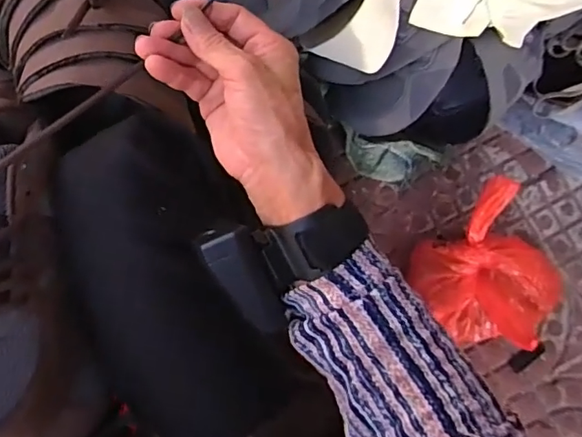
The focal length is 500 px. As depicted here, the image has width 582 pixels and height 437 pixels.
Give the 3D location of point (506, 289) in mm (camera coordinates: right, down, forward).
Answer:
(283, 85, 794)

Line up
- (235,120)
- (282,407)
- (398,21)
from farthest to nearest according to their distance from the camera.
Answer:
1. (398,21)
2. (282,407)
3. (235,120)

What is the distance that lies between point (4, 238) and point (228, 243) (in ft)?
0.47

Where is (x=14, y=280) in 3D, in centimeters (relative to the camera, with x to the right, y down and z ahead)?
(-17.6, 3.9, 30.3)

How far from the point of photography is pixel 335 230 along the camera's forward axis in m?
0.30

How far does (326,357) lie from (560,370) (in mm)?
695

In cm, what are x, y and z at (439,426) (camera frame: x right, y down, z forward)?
(7.1, 10.2, 30.3)

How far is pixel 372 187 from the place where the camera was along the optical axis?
83.8cm

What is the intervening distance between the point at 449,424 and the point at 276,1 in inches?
16.75

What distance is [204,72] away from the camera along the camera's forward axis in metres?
0.31

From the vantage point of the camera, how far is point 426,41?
2.314 feet

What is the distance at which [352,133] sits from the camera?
0.78 metres

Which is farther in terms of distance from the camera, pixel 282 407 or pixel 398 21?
pixel 398 21

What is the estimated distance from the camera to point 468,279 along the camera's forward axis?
2.603 ft

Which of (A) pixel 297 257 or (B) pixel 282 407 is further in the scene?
(B) pixel 282 407

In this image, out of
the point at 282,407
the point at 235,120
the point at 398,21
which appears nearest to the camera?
the point at 235,120

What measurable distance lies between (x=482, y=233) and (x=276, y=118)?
1.791ft

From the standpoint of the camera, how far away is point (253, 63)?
11.15 inches

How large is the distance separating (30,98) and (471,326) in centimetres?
68.1

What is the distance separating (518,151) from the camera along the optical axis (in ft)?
2.89

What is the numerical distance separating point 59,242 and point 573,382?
0.83 m

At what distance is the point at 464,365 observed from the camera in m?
0.32
